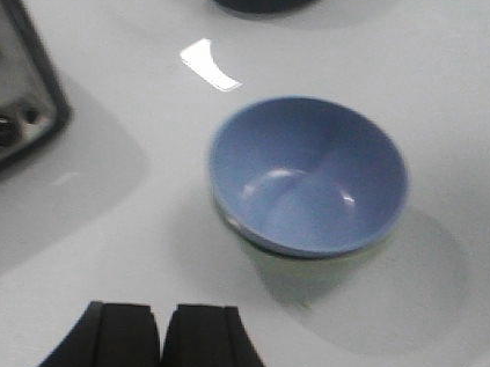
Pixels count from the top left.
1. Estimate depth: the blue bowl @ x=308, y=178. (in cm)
44.4 centimetres
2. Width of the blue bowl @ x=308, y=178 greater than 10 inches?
No
